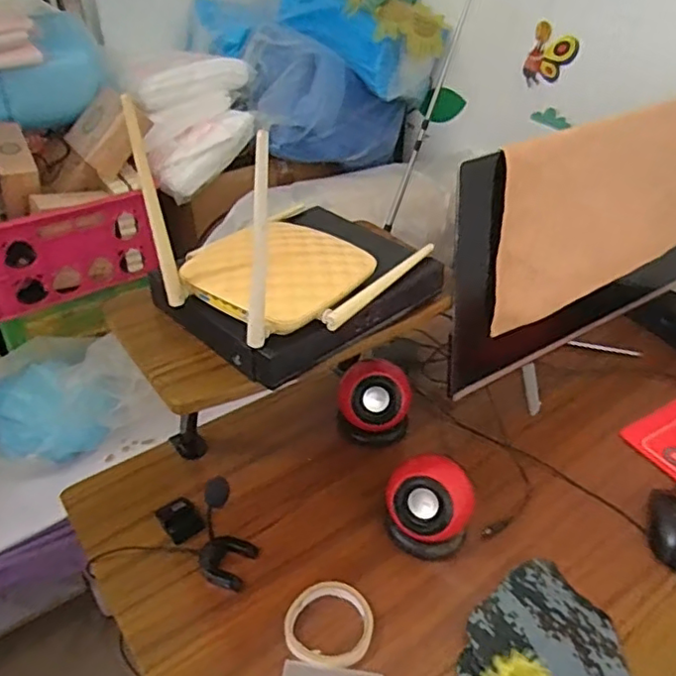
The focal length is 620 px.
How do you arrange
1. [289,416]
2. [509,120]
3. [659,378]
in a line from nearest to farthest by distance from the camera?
[289,416] → [659,378] → [509,120]

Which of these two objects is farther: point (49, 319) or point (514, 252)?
point (49, 319)

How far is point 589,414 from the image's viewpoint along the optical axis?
0.940 metres

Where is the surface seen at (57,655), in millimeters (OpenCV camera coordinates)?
(-600, 681, 1309)

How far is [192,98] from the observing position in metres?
1.140

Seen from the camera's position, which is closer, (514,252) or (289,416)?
(514,252)

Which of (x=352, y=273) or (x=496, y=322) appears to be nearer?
(x=352, y=273)

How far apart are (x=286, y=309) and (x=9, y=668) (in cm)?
119.8

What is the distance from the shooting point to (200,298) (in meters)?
0.645

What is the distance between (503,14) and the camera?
1.169 m

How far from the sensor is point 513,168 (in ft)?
2.324

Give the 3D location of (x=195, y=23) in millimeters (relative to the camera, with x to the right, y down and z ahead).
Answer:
(-299, -660, 1302)

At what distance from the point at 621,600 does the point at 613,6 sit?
92.2 cm

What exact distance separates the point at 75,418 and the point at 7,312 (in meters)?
0.211

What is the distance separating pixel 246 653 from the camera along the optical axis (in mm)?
638

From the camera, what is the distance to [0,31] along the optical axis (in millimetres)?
1087

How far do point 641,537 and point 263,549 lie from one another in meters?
0.461

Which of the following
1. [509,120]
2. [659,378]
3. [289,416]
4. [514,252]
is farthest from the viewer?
[509,120]

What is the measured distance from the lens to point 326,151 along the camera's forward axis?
4.178 ft

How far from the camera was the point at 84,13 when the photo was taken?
4.230 feet

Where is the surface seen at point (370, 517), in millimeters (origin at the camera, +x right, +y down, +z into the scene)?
(41, 228, 781)

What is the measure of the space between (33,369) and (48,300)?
5.06 inches

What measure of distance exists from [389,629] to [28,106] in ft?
3.297
